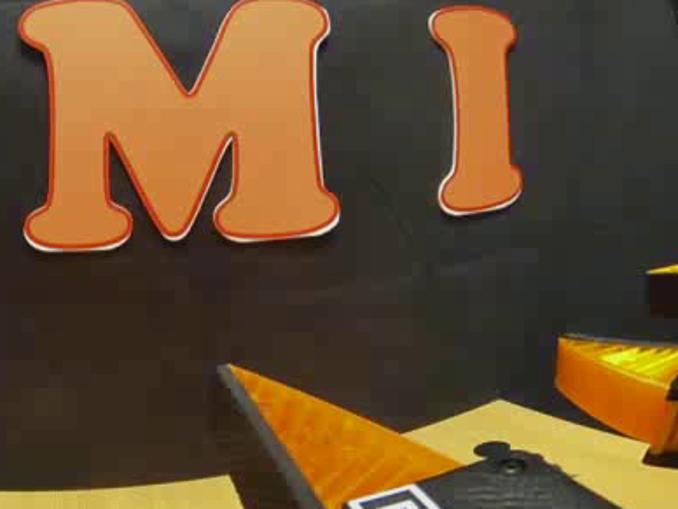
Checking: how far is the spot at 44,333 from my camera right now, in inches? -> It's 22.9 in away.
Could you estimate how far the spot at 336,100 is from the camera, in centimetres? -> It's 66.6 cm away.
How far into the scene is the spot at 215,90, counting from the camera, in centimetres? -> I'd say 60.2 cm.
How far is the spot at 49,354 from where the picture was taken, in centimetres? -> Close to 59.0 cm.
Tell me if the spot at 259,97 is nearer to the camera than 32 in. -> yes
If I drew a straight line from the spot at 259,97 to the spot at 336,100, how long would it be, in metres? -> 0.099 m or so.
